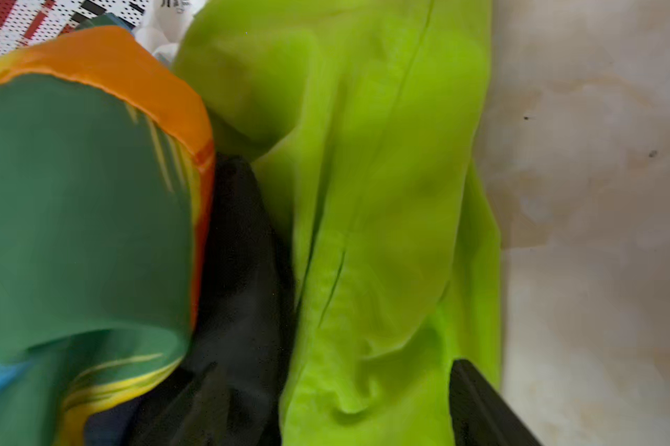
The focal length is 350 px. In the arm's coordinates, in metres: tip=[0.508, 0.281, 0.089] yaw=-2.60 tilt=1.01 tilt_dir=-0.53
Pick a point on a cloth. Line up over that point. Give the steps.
Cloth: pixel (333, 59)
Spot straight below the gripper: (424, 369)
Offset right in the image ≈ 0.001 m
Offset up in the image ≈ 0.097 m
Image right, in the arm's axes = (cos(yaw), sin(yaw)) = (cos(-2.60), sin(-2.60)) = (-0.857, -0.516)
Image up, in the arm's axes = (-sin(yaw), cos(yaw)) = (0.516, -0.857)
Move = offset right × image right + offset up × image up = 0.001 × (-0.857, -0.516) + 0.097 × (0.516, -0.857) = (0.049, -0.084) m
Target = tip + move = (0.508, 0.281) + (0.049, -0.084) = (0.557, 0.197) m
Distance to move = √(0.049² + (-0.084)²) = 0.097 m
Lined up before the move (within 0.02 m)? 0.097 ≥ 0.02, so no
